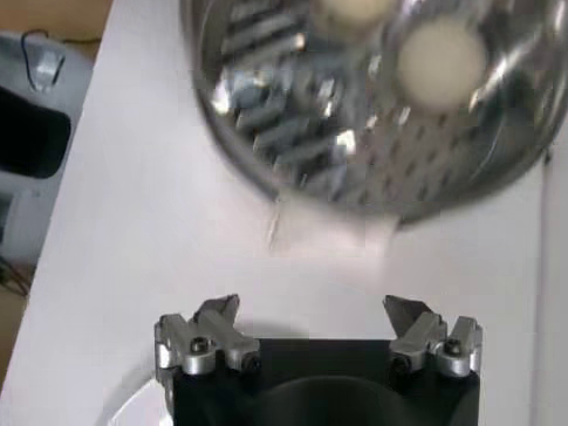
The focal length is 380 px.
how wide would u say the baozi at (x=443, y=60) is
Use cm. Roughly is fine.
7cm
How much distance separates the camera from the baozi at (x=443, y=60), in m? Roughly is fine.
0.31m
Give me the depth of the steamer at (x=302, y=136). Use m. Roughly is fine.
0.33m
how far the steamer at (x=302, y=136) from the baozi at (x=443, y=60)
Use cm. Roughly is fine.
13cm
